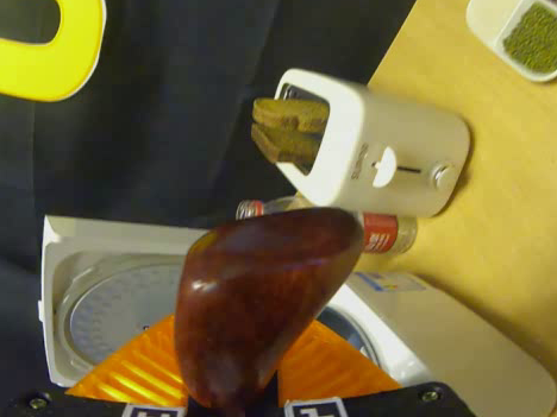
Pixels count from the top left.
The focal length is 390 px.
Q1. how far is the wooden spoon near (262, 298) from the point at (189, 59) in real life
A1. roughly 21.8 inches

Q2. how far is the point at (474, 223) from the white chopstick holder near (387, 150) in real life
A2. roughly 5.9 inches

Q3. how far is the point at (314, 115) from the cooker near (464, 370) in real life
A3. roughly 11.3 inches

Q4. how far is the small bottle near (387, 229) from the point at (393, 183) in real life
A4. roughly 3.9 inches

